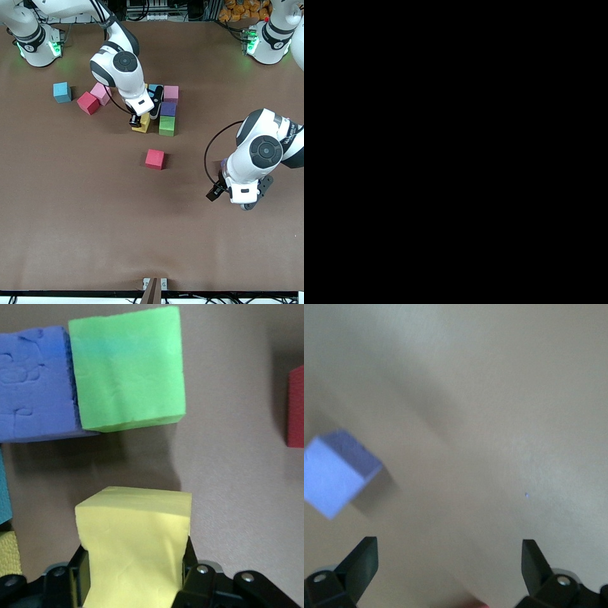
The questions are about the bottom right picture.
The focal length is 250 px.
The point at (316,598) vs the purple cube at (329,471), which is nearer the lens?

The point at (316,598)

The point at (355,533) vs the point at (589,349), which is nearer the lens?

The point at (589,349)

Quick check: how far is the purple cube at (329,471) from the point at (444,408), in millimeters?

Roughly 136 millimeters

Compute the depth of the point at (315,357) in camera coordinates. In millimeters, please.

Roughly 273 millimeters

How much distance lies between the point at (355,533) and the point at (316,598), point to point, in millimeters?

Roughly 245 millimeters

